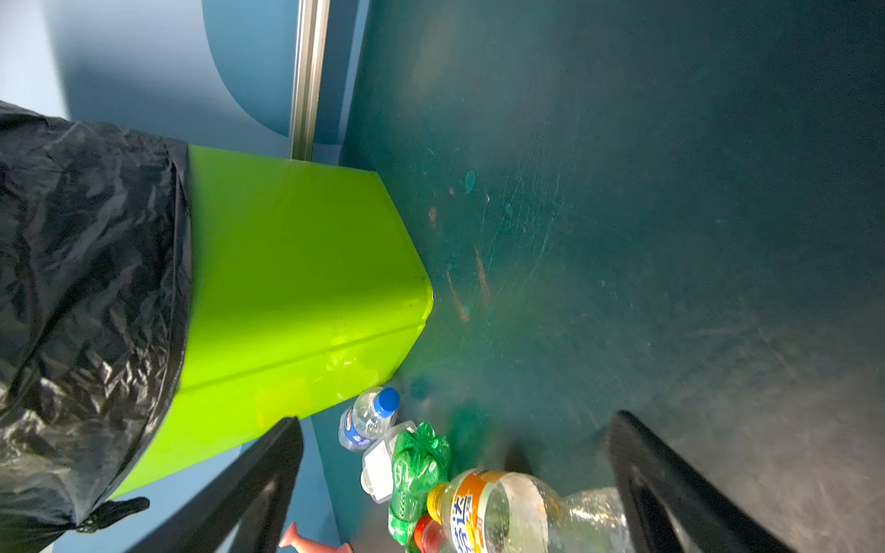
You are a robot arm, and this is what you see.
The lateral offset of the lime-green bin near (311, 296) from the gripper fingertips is 4 inches to the left.
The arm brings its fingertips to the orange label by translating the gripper 1 inch to the right, 7 inches down and 3 inches forward.
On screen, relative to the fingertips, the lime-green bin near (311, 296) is higher.
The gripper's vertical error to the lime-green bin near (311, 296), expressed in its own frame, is 3 inches down.
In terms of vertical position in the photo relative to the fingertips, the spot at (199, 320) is further up.
